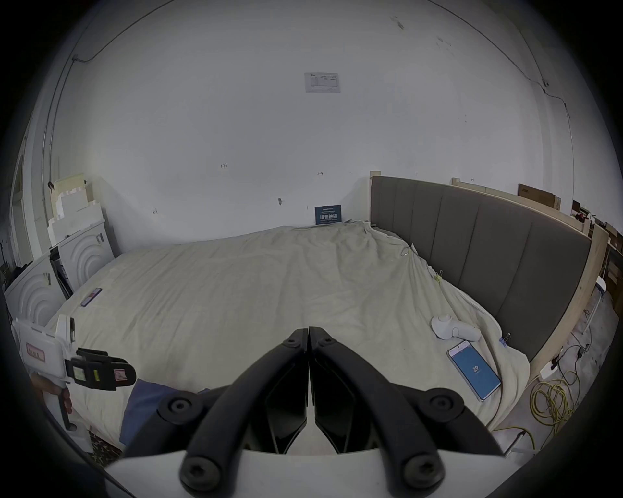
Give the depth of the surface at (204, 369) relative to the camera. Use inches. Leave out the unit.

12.1

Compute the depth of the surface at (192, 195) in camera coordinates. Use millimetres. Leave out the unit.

1055

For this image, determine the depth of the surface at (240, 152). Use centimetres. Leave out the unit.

100.0

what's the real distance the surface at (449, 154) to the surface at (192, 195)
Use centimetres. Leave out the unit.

199.8

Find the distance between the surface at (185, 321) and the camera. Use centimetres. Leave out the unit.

43.6

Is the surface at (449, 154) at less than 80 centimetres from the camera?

No

